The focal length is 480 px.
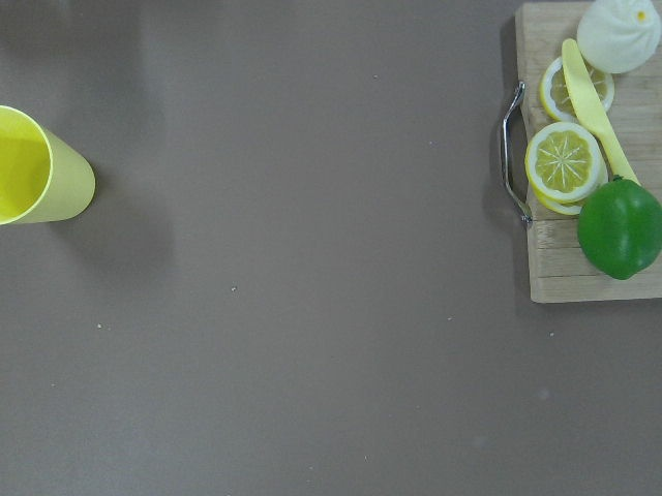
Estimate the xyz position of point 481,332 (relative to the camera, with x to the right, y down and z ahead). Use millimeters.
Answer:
(118, 64, 379)

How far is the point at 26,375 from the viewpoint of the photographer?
1.209 ft

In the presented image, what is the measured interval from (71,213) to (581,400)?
419 millimetres

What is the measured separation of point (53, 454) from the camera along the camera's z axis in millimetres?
368

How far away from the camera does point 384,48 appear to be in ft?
1.256

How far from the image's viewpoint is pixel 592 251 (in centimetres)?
34.0

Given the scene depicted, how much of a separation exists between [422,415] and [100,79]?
1.197ft

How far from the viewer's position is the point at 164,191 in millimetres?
375

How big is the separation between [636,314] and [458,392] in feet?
0.511

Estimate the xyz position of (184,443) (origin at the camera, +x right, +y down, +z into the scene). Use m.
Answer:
(-0.113, 0.149, 0.371)

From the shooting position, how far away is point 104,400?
14.55 inches

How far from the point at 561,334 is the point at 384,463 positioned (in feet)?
0.566

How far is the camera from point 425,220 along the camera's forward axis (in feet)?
1.247

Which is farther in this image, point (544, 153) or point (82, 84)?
point (82, 84)

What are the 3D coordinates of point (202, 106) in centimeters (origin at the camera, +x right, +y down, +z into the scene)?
(-10.1, -11.3, 37.8)

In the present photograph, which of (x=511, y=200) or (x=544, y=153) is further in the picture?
(x=511, y=200)

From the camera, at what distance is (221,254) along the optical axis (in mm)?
375

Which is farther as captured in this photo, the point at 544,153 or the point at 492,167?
the point at 492,167

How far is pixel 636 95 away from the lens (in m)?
0.373

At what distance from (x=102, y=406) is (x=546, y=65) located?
431 mm

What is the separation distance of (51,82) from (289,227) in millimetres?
218
